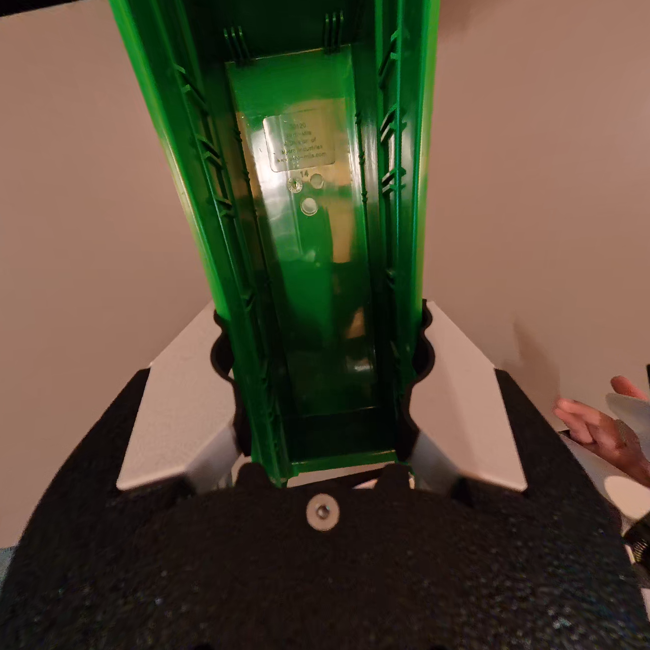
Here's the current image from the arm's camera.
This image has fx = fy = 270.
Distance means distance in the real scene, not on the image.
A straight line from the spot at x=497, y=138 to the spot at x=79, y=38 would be 38 cm long.
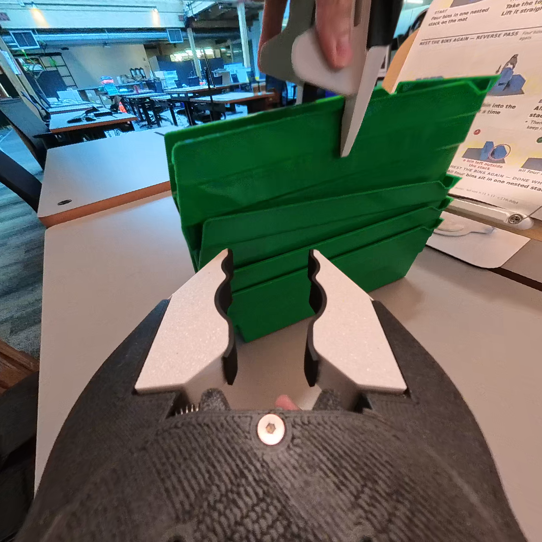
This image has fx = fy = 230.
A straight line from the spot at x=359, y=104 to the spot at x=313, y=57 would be 4 cm long.
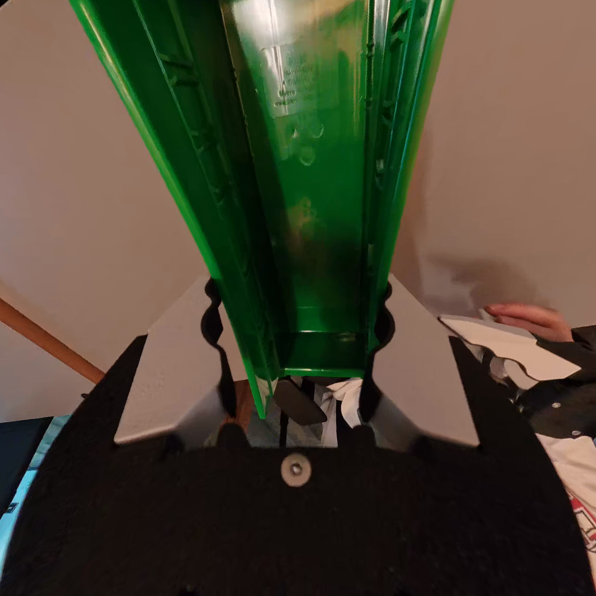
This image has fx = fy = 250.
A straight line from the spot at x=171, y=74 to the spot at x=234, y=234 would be 7 cm long.
